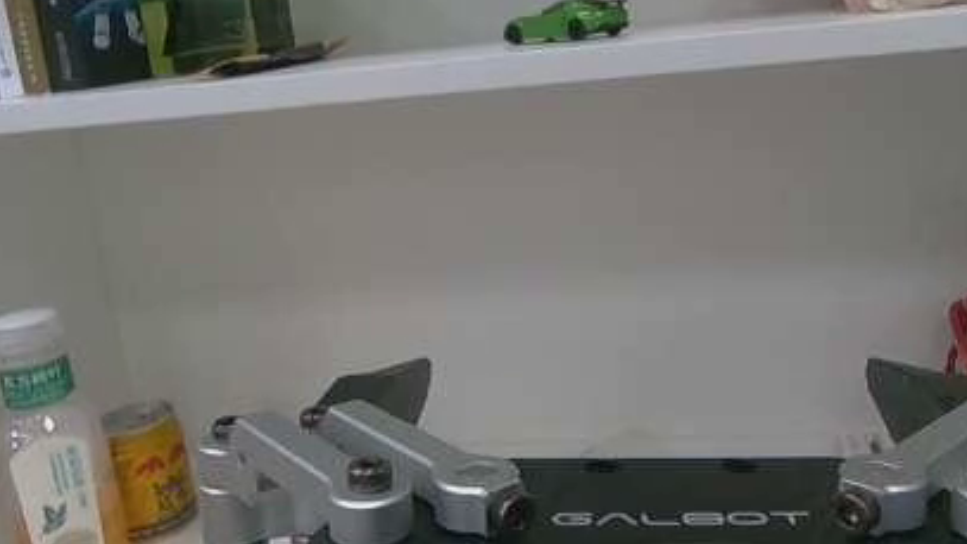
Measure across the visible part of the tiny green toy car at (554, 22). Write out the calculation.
True span: about 7.8 cm
Edge pixels: (505, 28), (628, 13)
Span in pixels = sqrt((628 - 505)^2 + (28 - 13)^2) = 124 px
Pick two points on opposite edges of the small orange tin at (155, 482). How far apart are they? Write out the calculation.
True span: about 9.7 cm
Edge pixels: (137, 405), (167, 530)
Span in pixels = sqrt((167 - 137)^2 + (530 - 405)^2) = 129 px
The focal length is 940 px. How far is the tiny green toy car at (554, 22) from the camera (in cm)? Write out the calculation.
Distance = focal length * true span / span in pixels = 940 * 7.8 / 124 = 59.1 cm
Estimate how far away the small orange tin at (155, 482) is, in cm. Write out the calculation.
Distance = focal length * true span / span in pixels = 940 * 9.7 / 129 = 70.7 cm
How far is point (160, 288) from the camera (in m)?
0.819
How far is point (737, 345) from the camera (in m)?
0.751
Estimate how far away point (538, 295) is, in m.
0.768
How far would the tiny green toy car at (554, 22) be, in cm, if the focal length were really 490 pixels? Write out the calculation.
Distance = focal length * true span / span in pixels = 490 * 7.8 / 124 = 30.8 cm
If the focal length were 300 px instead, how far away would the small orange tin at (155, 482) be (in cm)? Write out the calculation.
Distance = focal length * true span / span in pixels = 300 * 9.7 / 129 = 22.6 cm
